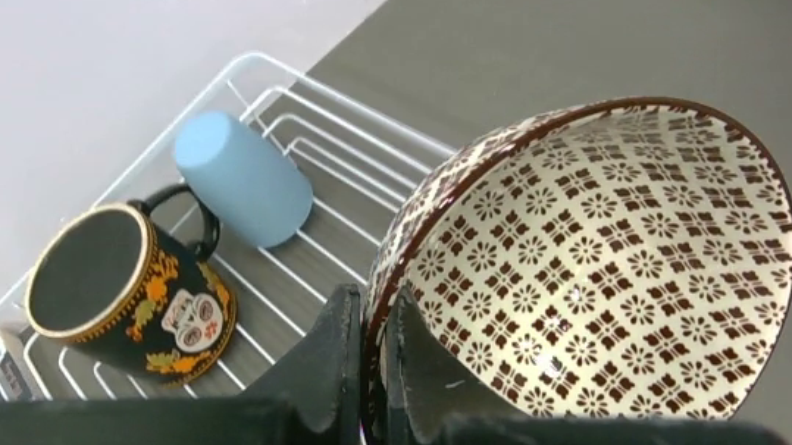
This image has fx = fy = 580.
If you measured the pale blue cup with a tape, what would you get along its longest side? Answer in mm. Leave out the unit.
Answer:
122
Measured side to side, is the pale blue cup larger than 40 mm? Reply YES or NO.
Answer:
YES.
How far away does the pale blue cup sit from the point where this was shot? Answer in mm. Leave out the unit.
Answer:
420
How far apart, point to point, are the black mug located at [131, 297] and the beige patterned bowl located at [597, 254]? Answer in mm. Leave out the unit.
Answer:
295
